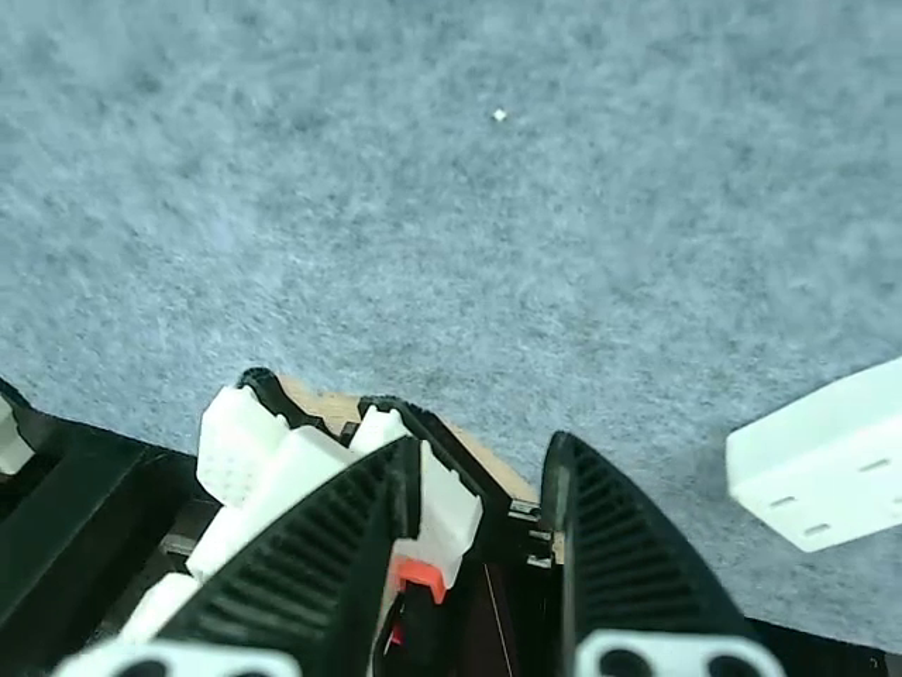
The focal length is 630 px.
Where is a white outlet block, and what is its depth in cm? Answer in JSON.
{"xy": [815, 468], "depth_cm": 13.9}
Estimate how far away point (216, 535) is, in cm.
19.1
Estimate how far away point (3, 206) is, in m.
0.189
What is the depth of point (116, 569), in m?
0.267
